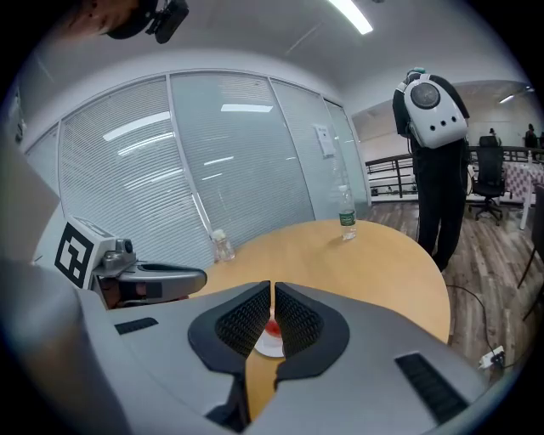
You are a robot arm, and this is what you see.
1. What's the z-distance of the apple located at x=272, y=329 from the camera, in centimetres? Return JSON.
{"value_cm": 21.6}
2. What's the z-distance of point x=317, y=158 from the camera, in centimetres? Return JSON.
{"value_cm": 148.0}
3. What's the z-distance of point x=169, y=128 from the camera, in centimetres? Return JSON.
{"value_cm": 66.1}
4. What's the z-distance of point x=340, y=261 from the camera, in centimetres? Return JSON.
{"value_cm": 40.1}
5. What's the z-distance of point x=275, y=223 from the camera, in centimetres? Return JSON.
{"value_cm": 116.8}
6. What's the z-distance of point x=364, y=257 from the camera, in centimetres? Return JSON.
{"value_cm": 36.6}
